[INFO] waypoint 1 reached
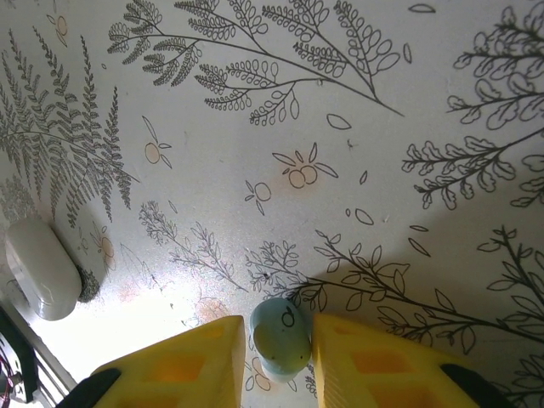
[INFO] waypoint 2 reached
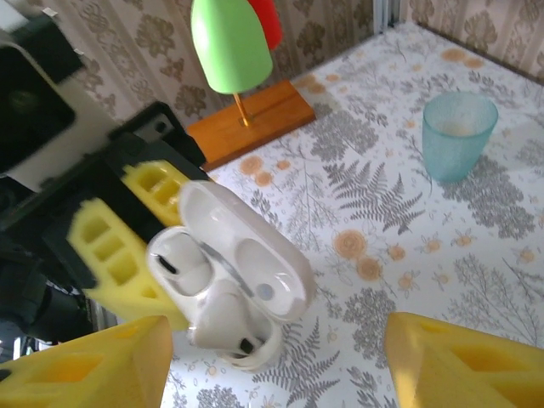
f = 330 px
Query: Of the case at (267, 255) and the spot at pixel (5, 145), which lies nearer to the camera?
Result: The case at (267, 255) is closest.
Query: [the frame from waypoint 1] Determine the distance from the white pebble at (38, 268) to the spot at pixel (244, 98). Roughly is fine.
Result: About 16 centimetres apart.
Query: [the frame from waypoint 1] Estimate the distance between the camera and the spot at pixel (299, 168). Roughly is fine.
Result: About 9 centimetres from the camera.
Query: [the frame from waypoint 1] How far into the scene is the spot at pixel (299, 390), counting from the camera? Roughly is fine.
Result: It's about 11 centimetres away.
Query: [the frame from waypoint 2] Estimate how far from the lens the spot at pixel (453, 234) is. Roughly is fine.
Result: I'd estimate 40 centimetres.
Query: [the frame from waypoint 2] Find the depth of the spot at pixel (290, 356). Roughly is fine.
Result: Approximately 37 centimetres.
